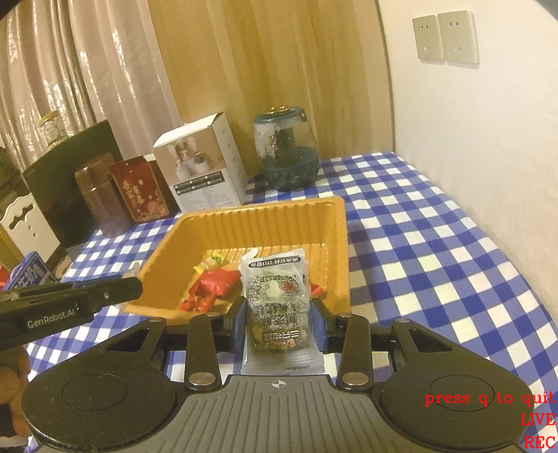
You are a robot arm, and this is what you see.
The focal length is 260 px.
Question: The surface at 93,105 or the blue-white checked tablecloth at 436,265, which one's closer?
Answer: the blue-white checked tablecloth at 436,265

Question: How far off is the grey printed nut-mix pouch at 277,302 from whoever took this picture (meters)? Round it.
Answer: approximately 0.14 m

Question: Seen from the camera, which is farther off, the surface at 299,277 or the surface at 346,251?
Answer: the surface at 346,251

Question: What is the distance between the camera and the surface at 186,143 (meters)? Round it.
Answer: approximately 0.44 m

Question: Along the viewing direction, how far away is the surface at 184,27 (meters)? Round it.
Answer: approximately 0.40 m

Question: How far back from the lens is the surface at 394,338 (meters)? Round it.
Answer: approximately 0.08 m

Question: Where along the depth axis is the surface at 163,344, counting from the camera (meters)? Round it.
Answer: approximately 0.08 m

